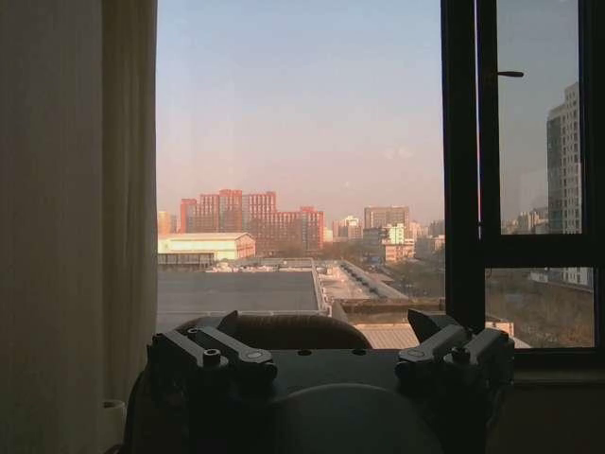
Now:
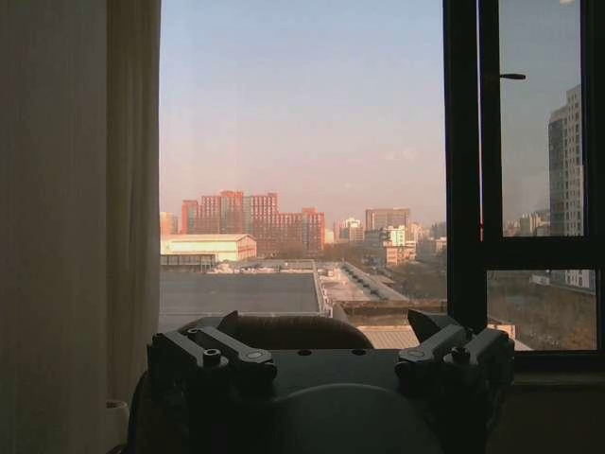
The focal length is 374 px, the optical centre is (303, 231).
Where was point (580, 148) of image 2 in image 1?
[578, 145]
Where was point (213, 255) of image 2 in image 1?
[212, 254]
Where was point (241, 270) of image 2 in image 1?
[240, 269]
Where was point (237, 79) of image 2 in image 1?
[235, 78]
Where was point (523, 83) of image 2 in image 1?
[521, 81]
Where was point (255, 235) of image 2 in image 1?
[254, 233]
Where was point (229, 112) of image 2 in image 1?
[227, 110]
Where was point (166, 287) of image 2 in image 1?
[165, 286]
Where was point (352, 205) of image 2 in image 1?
[350, 204]
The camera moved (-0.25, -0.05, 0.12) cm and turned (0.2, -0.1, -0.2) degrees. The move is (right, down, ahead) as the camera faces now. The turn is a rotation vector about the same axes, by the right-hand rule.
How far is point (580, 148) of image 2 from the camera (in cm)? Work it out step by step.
In image 1: (578, 145)
Lens distortion: small
Without the rotation = (578, 145) rotated by (-0.2, 0.1, 0.2) degrees = (579, 147)
Disparity in x = 579 - 580 = -1 px, too small to triangulate
Estimated depth: about 143.3 cm
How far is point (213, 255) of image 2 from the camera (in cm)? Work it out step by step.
In image 1: (212, 254)
Lens distortion: small
Without the rotation = (212, 254) rotated by (-0.2, 0.1, 0.2) degrees = (213, 255)
Disparity in x = 213 - 213 = 0 px, too small to triangulate
Estimated depth: about 138.8 cm
